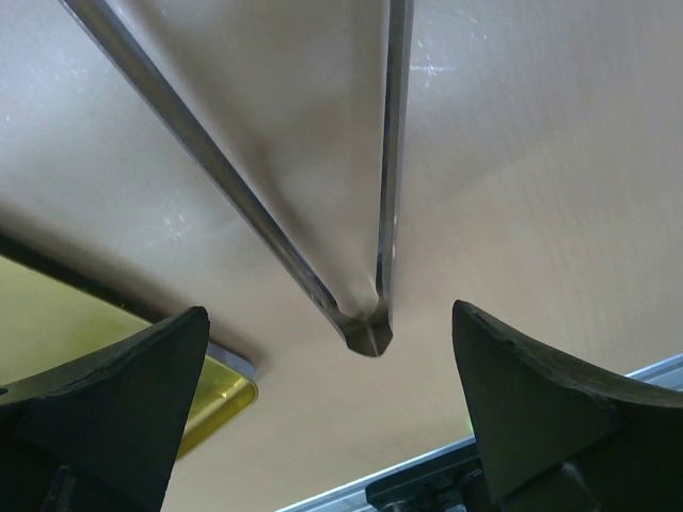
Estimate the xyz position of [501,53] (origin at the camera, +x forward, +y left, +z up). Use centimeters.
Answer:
(15.5, -5.8, 7.6)

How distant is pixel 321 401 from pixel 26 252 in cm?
17.4

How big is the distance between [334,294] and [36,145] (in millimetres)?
135

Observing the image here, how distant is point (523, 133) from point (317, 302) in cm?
12.1

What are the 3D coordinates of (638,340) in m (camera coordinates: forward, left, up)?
(0.282, -0.199, -0.055)

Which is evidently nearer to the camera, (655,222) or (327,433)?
(655,222)

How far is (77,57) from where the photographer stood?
0.133 meters

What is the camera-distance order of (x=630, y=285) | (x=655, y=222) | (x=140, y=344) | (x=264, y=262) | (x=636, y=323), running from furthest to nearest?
(x=636, y=323) → (x=630, y=285) → (x=655, y=222) → (x=264, y=262) → (x=140, y=344)

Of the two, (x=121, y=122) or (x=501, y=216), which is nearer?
(x=121, y=122)

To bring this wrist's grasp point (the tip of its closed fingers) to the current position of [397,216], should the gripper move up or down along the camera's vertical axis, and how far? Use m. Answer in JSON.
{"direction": "up", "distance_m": 0.039}

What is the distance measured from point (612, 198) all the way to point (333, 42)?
15.5 cm

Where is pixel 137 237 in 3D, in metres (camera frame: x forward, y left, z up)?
(0.174, 0.086, 0.009)

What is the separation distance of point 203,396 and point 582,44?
246 millimetres

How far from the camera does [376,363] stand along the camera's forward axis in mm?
249

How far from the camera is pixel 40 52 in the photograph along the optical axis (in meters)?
0.131

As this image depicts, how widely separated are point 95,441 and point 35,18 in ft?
0.409

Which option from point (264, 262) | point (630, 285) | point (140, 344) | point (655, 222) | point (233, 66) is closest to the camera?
point (140, 344)

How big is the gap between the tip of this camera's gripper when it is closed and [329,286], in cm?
5.8

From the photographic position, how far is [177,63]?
13.9cm

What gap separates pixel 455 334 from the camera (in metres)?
0.145

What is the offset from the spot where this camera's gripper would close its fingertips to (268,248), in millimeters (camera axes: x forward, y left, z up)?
(39, 28, 24)

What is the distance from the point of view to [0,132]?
14.3cm

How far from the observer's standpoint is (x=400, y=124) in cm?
16.5

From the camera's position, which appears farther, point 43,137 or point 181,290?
point 181,290

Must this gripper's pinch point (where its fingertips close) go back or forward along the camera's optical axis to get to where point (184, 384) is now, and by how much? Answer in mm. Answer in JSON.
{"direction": "back", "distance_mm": 23}

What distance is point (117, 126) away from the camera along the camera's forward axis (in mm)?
148

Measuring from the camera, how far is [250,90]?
0.148 metres
